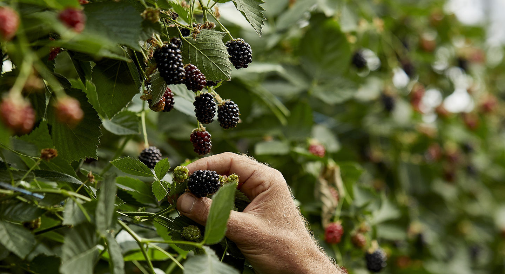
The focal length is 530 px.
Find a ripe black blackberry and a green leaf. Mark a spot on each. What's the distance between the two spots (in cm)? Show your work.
Ripe black blackberry: at (169, 64), depth ≈ 38.6 cm
Green leaf: at (77, 134), depth ≈ 43.0 cm
Offset across the image ≈ 9.6 cm
Depth offset = 43.0 − 38.6 = 4.4 cm
Total distance = √(offset across the image² + depth offset²) = √(9.6² + 4.4²) = 10.6 cm
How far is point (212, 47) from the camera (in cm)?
42.5
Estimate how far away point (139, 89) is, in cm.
42.4
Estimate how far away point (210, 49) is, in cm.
42.5
